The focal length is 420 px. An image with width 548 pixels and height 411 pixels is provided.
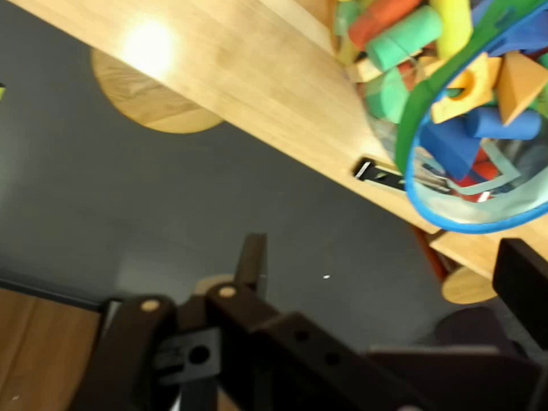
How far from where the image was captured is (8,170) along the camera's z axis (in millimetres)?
1899

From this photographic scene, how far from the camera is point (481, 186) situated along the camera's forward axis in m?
0.519

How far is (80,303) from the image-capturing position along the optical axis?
2593 millimetres

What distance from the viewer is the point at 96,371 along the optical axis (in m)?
0.087

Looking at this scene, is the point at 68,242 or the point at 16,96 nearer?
the point at 16,96

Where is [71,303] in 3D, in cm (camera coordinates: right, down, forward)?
(-116.6, 57.0, 251.9)

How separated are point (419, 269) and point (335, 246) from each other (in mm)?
698

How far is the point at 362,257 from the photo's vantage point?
260.0cm

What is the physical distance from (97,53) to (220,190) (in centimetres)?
120.4

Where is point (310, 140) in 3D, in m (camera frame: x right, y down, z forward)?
(0.063, -0.111, 0.709)

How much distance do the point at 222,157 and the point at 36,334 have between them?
4.411ft

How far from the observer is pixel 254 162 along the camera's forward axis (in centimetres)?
197.7

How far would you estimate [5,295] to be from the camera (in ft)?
7.471

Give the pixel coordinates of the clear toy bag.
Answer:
(482, 227)

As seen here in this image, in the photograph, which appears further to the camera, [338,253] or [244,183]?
[338,253]

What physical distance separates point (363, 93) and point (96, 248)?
2068 mm

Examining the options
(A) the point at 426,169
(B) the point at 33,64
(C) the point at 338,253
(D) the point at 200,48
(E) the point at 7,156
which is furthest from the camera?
(C) the point at 338,253

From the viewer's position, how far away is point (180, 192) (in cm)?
206.6
